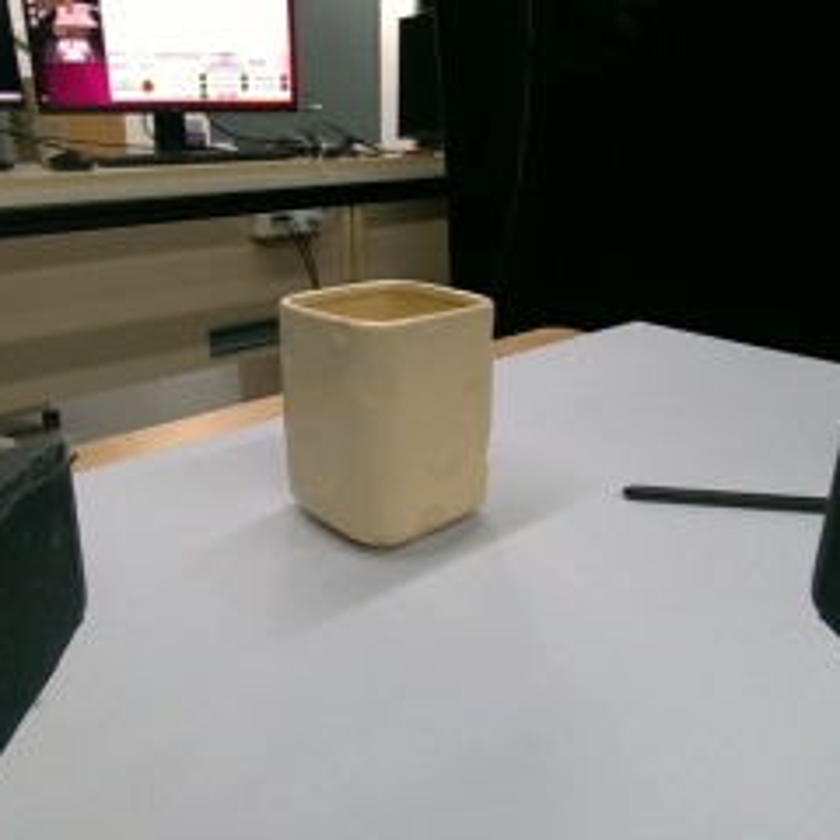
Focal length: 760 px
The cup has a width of 96 millimeters.
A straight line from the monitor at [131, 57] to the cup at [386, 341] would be 1678 millimeters long.
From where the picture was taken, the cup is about 313 millimeters away.
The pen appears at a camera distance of 400 millimeters.
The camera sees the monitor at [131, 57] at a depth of 1698 millimeters.
